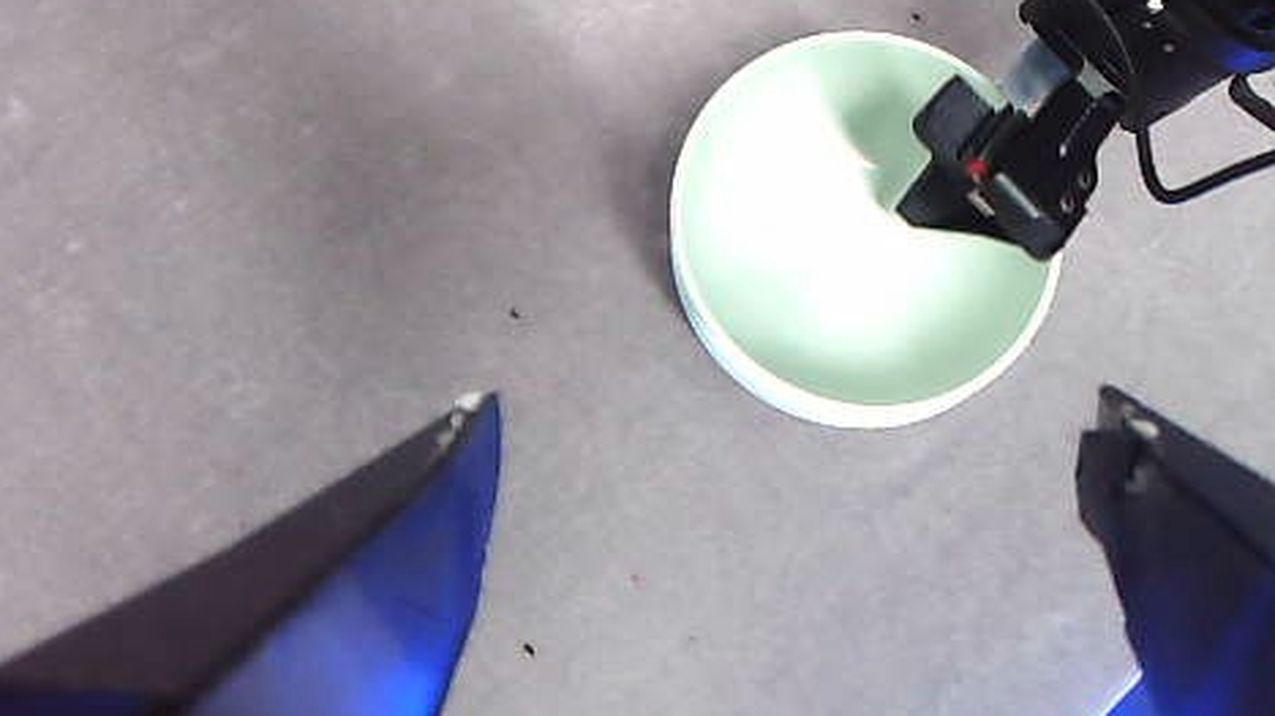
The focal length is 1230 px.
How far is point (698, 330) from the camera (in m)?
0.449
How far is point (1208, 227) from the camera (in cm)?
53.1
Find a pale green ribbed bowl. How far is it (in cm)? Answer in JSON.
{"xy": [851, 317], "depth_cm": 48.0}
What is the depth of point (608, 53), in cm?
52.8
